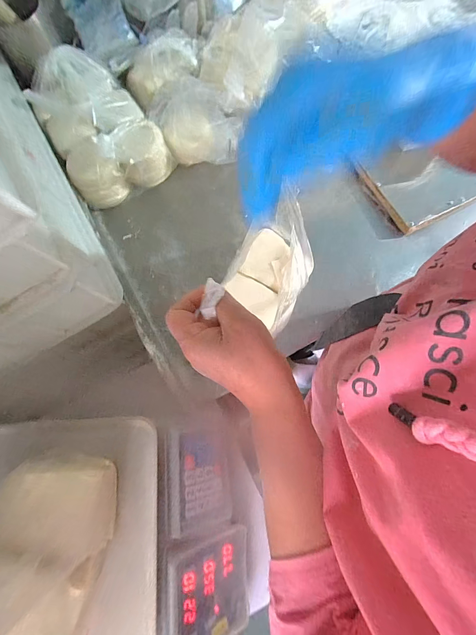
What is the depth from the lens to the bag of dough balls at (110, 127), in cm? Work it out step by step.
Opposite edges: (49, 51), (127, 197)
Physical size across the view ≈ 30.9 cm
Size in the image = sqrt((127 - 49)^2 + (197 - 51)^2) = 166 px
Focal length ≈ 290 px
Depth = focal length * physical size / size in the image = 290 * 30.9 / 166 = 54.0 cm
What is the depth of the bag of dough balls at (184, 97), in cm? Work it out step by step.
Opposite edges: (153, 39), (227, 163)
Physical size across the view ≈ 28.3 cm
Size in the image = sqrt((227 - 153)^2 + (163 - 39)^2) = 144 px
Depth = focal length * physical size / size in the image = 290 * 28.3 / 144 = 57.0 cm
